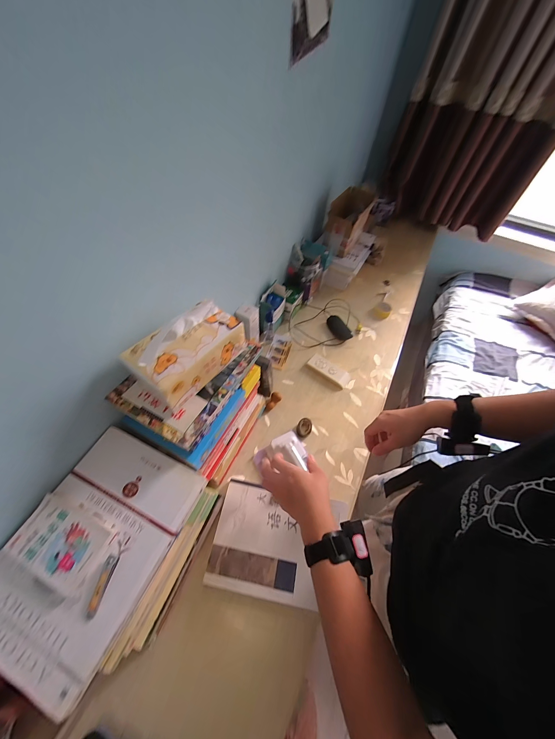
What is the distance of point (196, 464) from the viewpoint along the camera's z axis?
40.1 centimetres

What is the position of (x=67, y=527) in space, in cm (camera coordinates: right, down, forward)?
(-26.1, 19.6, 31.7)

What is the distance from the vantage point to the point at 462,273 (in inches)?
56.43

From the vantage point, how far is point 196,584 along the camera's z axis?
1.524 ft

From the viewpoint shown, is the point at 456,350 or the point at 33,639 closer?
the point at 33,639

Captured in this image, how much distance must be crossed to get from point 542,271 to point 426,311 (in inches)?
22.66

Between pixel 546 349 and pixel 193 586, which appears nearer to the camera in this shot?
pixel 193 586

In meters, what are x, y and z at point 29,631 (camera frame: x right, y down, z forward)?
(-0.271, 0.286, 0.279)

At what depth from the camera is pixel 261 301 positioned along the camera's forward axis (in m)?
0.73

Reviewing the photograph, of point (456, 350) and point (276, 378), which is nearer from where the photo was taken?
point (276, 378)

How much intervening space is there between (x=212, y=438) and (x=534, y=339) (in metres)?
1.54

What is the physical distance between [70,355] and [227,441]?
43.52 inches

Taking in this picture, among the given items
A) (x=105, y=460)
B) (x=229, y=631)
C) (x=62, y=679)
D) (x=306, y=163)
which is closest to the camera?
(x=62, y=679)

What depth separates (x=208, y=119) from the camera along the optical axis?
0.79 metres

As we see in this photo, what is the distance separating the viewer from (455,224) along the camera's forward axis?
134.2cm

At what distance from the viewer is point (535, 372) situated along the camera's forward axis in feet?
3.61

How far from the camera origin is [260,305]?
2.420ft

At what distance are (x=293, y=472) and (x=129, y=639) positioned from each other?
318mm

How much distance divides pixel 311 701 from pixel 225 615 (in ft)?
1.87

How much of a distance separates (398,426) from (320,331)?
46.9 cm

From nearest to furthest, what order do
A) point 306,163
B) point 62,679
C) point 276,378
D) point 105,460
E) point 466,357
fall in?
1. point 62,679
2. point 105,460
3. point 276,378
4. point 466,357
5. point 306,163

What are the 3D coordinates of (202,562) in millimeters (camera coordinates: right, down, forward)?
(-141, 361, 479)

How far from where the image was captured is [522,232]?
131.5cm
